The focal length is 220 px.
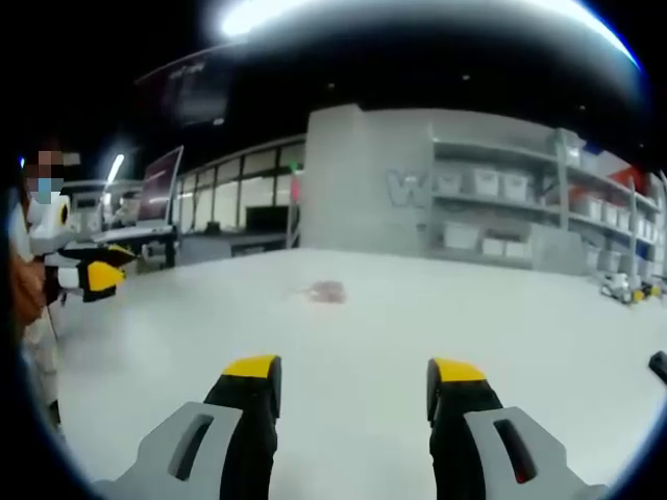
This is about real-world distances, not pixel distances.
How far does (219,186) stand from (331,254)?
447.1 cm

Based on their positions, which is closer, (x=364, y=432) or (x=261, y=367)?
(x=261, y=367)

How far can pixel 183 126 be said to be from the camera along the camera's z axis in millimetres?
446

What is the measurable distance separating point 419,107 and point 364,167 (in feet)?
3.590

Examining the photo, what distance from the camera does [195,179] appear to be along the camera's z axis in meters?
4.313

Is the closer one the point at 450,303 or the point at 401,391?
the point at 401,391

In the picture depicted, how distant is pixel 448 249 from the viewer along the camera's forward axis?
6.704 feet

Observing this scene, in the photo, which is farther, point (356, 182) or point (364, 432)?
point (356, 182)

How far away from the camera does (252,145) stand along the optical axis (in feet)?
11.510

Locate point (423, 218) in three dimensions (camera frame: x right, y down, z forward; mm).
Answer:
(834, -444, 2295)

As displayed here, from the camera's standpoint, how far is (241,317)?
30.6 centimetres

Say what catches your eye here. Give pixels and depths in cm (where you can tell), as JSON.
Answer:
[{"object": "bag", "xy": [325, 292], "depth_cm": 44.0}, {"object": "person", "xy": [26, 282]}]

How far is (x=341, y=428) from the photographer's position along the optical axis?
0.413ft

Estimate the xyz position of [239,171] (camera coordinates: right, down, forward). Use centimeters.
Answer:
(-224.4, -182.1, 395.6)

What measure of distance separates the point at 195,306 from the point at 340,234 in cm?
245.2

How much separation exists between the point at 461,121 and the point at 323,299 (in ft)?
9.014

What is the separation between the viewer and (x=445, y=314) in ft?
1.166

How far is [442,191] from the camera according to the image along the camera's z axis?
2.091 metres
